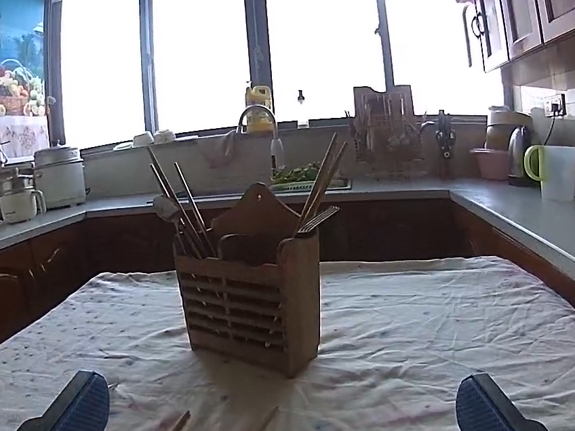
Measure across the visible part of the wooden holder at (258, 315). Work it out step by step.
Physical span ≈ 15.6 cm
Opposite edges: (178, 280), (319, 280)
Span in pixels = 319 - 178 = 141 px
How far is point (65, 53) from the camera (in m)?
2.19
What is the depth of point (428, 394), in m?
0.35
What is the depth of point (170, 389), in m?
0.39
